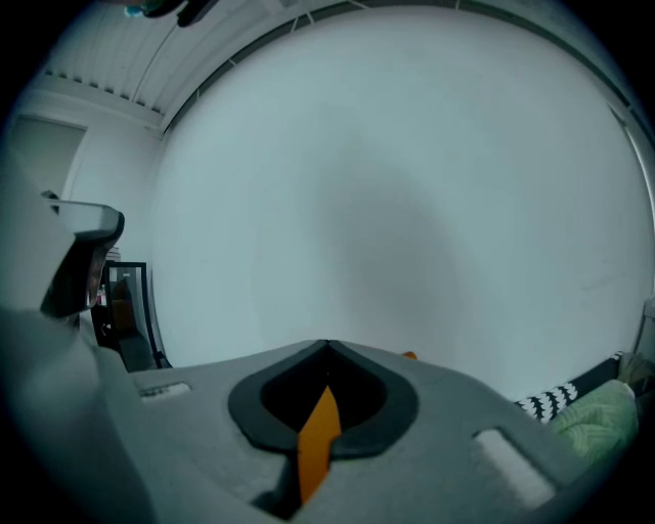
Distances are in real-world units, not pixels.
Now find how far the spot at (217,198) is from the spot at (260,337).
50.6 cm
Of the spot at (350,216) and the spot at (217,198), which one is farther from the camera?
the spot at (217,198)
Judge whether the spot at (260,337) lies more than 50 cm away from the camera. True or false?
false
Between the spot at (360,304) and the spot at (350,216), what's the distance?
17.7 cm
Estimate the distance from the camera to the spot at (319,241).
32.6 cm
